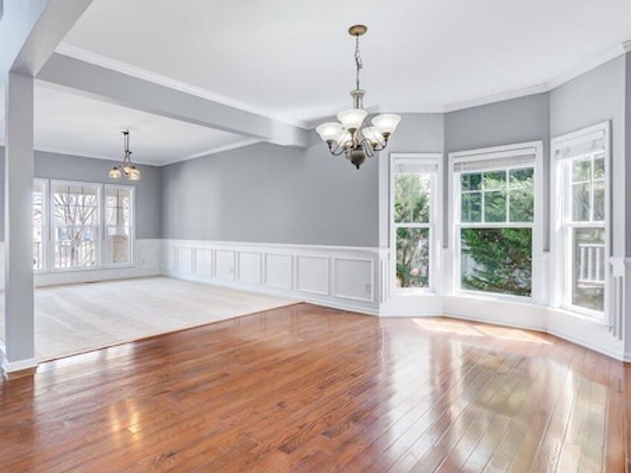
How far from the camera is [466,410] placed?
2.72 m

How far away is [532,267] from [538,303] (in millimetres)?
423

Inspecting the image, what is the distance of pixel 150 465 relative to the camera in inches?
75.7

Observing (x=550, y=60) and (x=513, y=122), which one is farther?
(x=513, y=122)

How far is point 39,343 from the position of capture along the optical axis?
363 cm

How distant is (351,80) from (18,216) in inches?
138

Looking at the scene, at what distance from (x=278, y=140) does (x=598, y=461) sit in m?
4.67

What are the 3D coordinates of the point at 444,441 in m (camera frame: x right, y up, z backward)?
(0.72, -1.17, -2.33)

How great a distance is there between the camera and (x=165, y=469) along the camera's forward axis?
1.90 metres

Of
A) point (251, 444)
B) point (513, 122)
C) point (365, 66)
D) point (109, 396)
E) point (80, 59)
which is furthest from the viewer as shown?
point (513, 122)

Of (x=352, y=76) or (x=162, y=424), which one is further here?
(x=352, y=76)

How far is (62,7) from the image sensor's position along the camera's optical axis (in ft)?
6.63

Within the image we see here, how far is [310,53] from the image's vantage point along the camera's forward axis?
11.7 feet

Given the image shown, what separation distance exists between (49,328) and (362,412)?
3.73 metres

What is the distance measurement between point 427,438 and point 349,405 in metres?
0.56

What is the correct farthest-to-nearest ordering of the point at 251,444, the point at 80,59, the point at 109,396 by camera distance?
the point at 80,59 > the point at 109,396 > the point at 251,444

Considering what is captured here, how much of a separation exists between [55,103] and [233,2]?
3.32m

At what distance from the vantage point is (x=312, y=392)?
2.90 m

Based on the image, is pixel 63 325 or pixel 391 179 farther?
pixel 391 179

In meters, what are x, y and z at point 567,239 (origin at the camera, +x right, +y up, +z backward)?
(2.75, -0.02, -4.60)

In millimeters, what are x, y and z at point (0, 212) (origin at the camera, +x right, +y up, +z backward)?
(-5823, 440, -6494)

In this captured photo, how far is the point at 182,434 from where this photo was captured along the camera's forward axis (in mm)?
2226

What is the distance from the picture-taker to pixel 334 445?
221 centimetres
